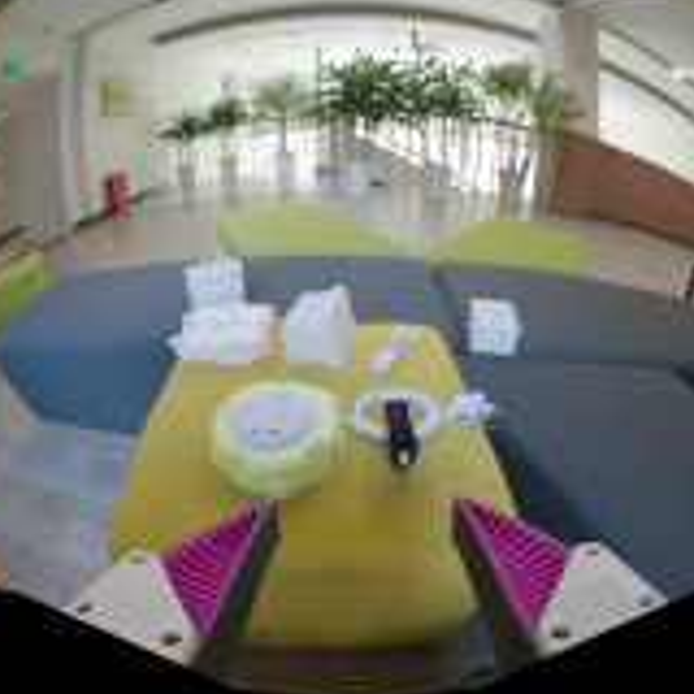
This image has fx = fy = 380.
**Which object lies further away from the lens, the spot at (483, 106) or the spot at (84, 401)?**
The spot at (483, 106)

**Can you tell if the spot at (448, 566) is closer to the camera than the spot at (297, 132)? (yes/no)**
Yes

**How far apart, point to point, are the spot at (84, 401) and the spot at (448, 566)? [centimetres] A rough figure will do. Spell it out.**
Ninety-nine centimetres

**Identify the one closer to the camera: the spot at (206, 162) or the spot at (605, 518).**
The spot at (605, 518)

**What's the distance from my viewpoint to the spot at (279, 71)? [centimetres] A rough figure will do. Spell it out.**
Five hundred twenty-three centimetres

